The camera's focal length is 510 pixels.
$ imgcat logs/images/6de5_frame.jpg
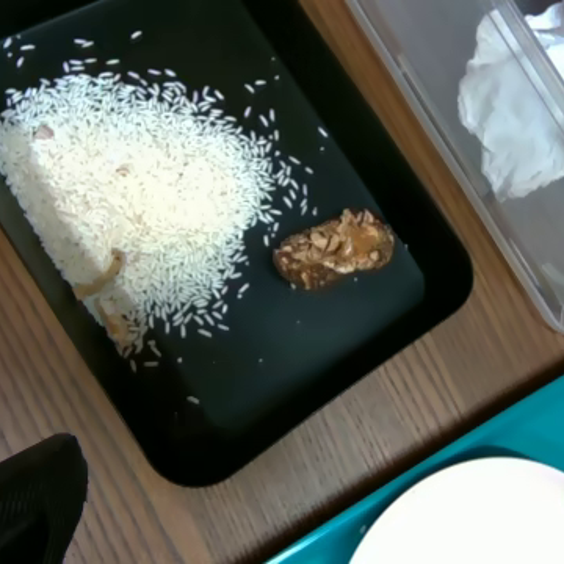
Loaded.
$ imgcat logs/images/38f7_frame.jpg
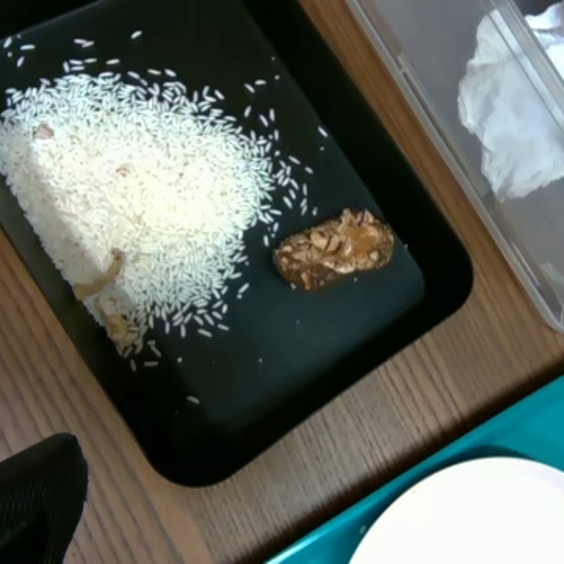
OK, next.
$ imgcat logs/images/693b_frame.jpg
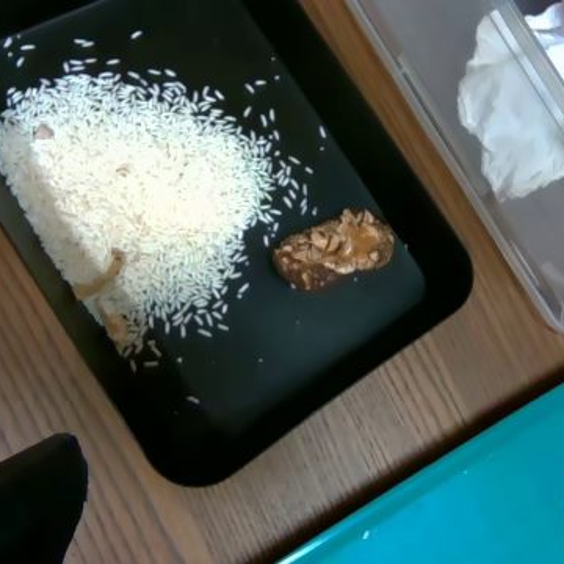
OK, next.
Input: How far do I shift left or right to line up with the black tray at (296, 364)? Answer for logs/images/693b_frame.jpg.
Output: Estimate: 1.8 cm to the left.
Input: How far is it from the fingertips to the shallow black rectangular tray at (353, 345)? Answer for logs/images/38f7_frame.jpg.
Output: Looks like 19.1 cm.
